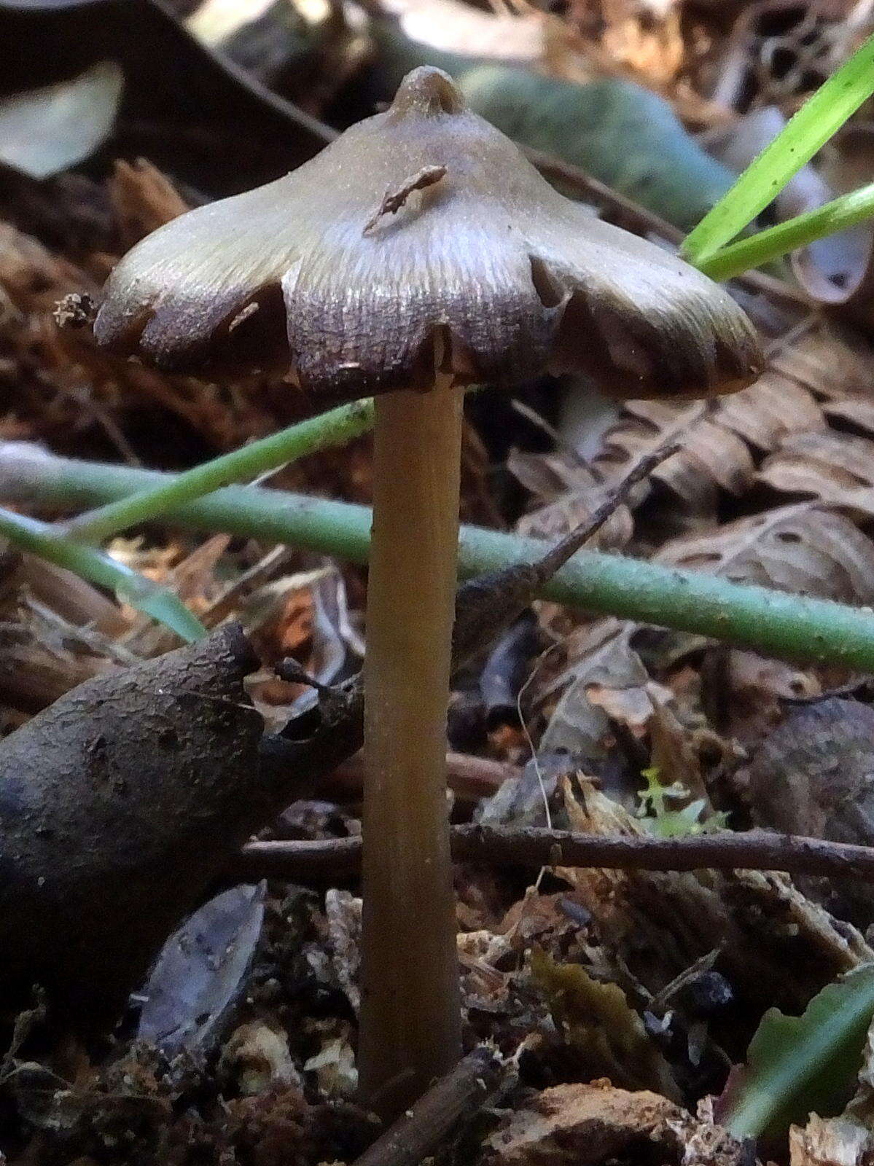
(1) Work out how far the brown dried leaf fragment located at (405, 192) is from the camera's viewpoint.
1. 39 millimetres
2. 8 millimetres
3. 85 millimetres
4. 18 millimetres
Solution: 3.
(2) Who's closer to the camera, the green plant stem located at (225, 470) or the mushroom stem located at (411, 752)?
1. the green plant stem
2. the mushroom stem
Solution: 2.
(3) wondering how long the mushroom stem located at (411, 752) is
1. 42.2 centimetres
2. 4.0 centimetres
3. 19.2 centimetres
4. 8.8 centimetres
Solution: 2.
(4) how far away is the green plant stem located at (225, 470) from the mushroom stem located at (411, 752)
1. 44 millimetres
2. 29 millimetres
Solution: 2.
